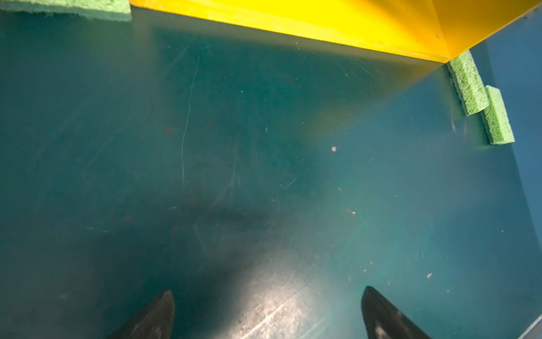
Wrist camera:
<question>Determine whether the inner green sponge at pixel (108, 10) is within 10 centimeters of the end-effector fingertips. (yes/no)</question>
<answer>no</answer>
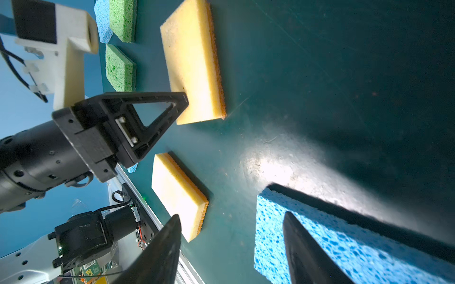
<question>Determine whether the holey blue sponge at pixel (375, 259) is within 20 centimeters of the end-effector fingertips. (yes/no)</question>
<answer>yes</answer>
